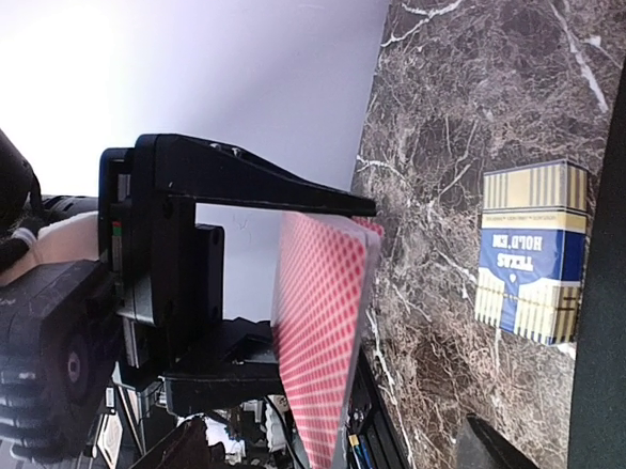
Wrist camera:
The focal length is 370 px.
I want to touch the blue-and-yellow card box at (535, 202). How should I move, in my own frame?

Right by 0.103m; up by 0.041m; forward by 0.099m

